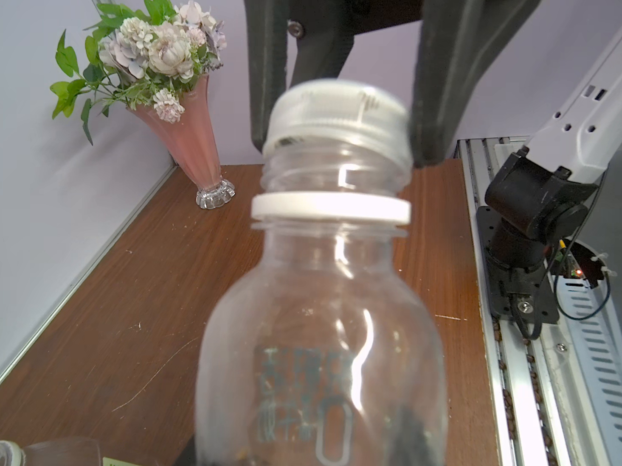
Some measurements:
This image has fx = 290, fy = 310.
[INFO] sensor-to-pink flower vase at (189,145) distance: 52 cm.
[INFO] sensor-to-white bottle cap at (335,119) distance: 7 cm.
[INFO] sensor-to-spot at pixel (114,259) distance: 56 cm.
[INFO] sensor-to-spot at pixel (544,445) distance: 29 cm.
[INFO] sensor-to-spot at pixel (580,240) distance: 44 cm.
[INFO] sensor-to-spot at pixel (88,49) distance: 42 cm.
